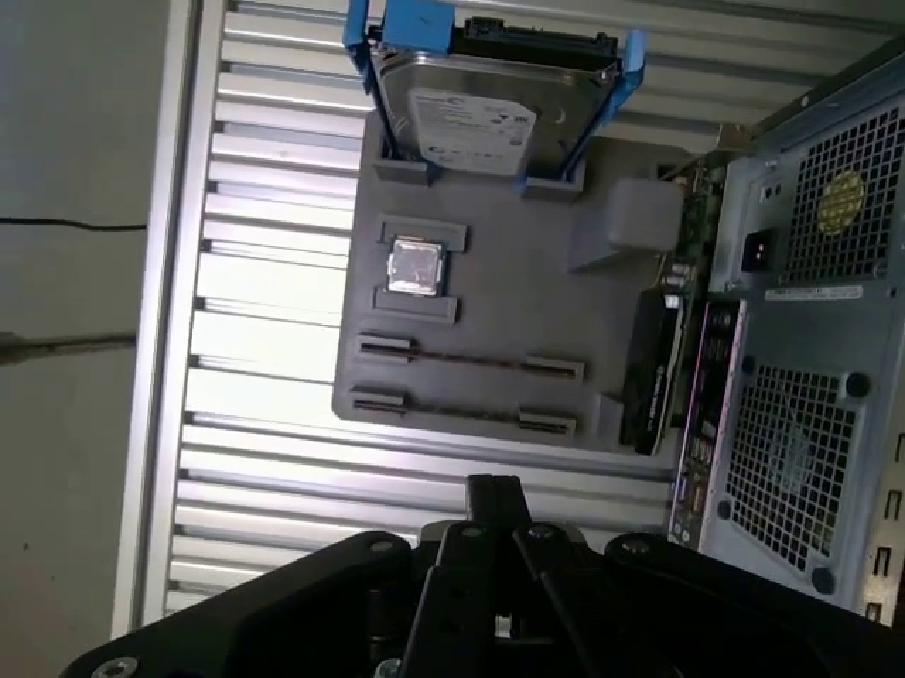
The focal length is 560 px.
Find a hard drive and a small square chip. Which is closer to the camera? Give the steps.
Hard drive: pixel (488, 119), depth ≈ 26.4 cm
Small square chip: pixel (417, 267), depth ≈ 35.3 cm
Comparison: 26.4 < 35.3
Answer: hard drive
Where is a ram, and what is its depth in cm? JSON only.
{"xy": [467, 360], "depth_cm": 36.4}
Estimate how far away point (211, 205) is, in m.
0.37
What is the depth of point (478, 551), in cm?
10.8
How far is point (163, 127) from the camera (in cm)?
36.4
